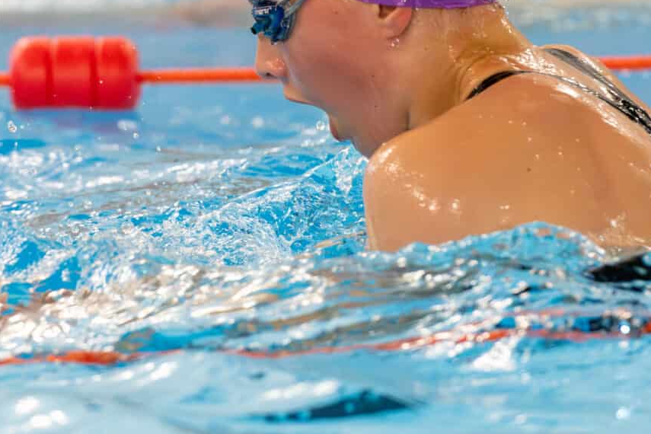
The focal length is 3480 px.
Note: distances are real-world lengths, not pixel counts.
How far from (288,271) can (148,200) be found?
1.93 meters

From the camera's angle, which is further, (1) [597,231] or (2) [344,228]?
(2) [344,228]

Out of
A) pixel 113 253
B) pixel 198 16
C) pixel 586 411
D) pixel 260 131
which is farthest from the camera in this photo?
pixel 198 16

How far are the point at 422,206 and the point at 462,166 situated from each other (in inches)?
3.4

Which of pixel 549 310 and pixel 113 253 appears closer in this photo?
pixel 549 310

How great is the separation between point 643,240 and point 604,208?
96 mm

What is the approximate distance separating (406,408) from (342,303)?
532 millimetres

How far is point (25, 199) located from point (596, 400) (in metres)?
3.29

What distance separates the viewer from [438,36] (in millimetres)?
5566

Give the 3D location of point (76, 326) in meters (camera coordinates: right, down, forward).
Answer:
(-0.40, 0.17, 5.57)

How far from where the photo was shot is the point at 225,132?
9.64 m

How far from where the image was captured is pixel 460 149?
5084 mm

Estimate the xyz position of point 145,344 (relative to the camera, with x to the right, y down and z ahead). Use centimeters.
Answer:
(-28, 20, 538)

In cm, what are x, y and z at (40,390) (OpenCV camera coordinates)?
(-42, 25, 511)

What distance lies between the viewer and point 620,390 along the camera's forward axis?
487 cm

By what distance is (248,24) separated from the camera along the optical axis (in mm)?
12597

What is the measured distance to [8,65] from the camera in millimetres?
10994

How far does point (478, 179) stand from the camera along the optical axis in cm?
503

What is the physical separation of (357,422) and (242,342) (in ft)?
1.90

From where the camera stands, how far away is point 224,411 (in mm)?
4872

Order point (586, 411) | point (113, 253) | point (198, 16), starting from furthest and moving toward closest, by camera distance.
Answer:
point (198, 16) → point (113, 253) → point (586, 411)

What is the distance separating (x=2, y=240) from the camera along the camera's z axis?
22.7 ft

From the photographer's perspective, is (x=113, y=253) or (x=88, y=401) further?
(x=113, y=253)
